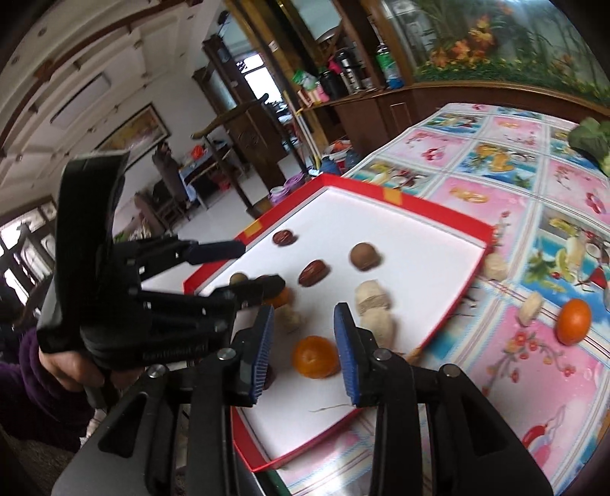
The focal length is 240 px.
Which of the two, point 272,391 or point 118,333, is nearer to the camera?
point 118,333

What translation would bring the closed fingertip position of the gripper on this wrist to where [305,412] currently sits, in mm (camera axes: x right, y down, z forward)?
(2, 82, 15)

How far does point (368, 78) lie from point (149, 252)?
1.76 metres

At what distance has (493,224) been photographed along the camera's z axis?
0.18 m

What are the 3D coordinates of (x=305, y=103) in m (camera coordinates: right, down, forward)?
(0.028, -1.293, 1.757)

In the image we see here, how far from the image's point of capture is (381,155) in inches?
14.76

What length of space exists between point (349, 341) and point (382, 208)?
217mm

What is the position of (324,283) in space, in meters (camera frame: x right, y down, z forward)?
(0.021, 0.031, 0.226)

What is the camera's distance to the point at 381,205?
0.27 meters

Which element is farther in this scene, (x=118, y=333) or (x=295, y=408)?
(x=295, y=408)

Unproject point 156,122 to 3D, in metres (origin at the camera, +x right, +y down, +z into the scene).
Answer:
(-2.974, -2.635, 3.566)

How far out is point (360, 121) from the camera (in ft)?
4.67

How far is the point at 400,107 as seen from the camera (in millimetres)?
1162

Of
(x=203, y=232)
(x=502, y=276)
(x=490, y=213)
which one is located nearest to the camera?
(x=502, y=276)

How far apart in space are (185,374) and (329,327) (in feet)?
0.45

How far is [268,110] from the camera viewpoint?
1113 mm

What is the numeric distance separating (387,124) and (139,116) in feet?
15.59

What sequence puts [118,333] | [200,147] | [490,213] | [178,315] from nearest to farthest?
[118,333]
[178,315]
[490,213]
[200,147]

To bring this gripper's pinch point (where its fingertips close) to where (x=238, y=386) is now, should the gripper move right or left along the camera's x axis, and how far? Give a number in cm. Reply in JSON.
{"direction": "left", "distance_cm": 2.2}

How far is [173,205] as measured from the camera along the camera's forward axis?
358.3 centimetres

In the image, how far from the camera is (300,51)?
1537mm

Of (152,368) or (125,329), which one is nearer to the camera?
(152,368)

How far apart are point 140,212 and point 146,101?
7.681 feet

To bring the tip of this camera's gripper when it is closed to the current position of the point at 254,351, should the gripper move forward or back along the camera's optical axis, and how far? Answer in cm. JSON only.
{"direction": "back", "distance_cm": 4.9}

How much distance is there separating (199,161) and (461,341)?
3.87 m

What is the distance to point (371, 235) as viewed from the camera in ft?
0.81

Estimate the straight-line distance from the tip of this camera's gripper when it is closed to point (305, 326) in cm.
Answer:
7.6
